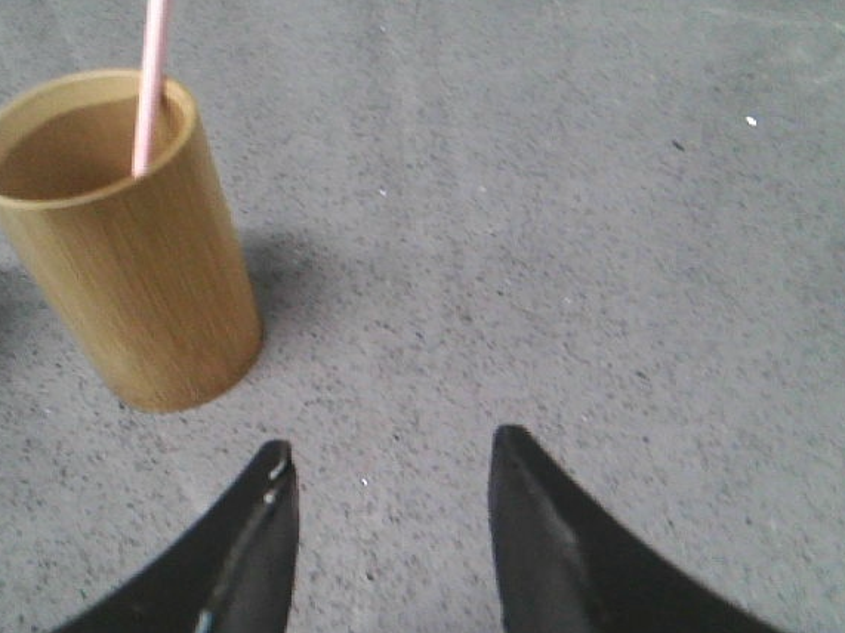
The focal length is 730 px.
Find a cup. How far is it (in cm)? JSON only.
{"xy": [136, 261], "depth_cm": 26.1}
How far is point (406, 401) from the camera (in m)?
0.333
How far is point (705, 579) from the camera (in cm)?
27.5
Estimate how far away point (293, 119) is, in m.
0.483
